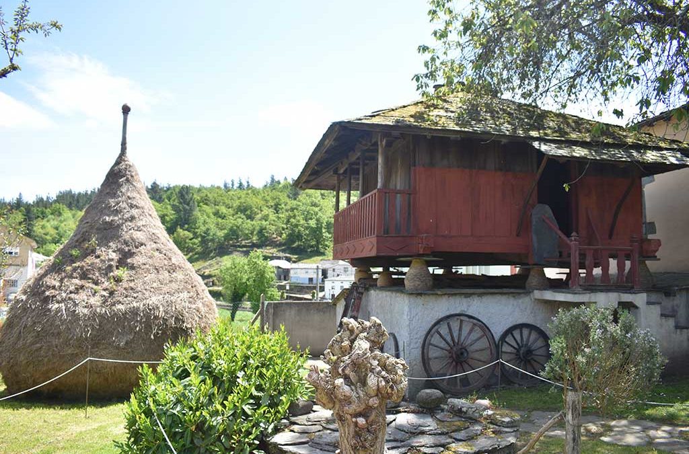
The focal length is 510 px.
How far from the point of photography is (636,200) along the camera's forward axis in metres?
10.4

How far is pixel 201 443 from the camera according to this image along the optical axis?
5.23m

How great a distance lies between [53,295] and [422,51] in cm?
927

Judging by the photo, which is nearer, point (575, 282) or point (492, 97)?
point (575, 282)

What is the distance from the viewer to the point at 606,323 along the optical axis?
6.76m

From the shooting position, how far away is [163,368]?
6105 mm

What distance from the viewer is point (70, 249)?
11.8 meters

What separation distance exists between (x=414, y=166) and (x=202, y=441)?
237 inches

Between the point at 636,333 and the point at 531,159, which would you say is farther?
the point at 531,159

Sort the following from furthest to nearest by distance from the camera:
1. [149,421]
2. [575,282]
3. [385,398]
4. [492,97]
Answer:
1. [492,97]
2. [575,282]
3. [149,421]
4. [385,398]

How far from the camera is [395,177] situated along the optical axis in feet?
35.7

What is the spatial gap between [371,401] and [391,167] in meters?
7.45

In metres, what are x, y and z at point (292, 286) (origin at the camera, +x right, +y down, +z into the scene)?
(-5.22, 5.99, 51.38)

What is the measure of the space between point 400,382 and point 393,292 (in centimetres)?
553

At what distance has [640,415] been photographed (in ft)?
24.3

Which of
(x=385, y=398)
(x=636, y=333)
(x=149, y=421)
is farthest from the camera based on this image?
(x=636, y=333)

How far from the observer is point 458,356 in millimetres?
9102

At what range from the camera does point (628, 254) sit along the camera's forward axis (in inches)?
404

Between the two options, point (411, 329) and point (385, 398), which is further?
point (411, 329)

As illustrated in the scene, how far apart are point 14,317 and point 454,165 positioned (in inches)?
380

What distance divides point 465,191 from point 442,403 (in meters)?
4.31

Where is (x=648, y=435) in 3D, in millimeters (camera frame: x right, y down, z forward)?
(3857, 2648, 6520)

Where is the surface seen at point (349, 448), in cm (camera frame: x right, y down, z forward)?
(4, 188, 435)
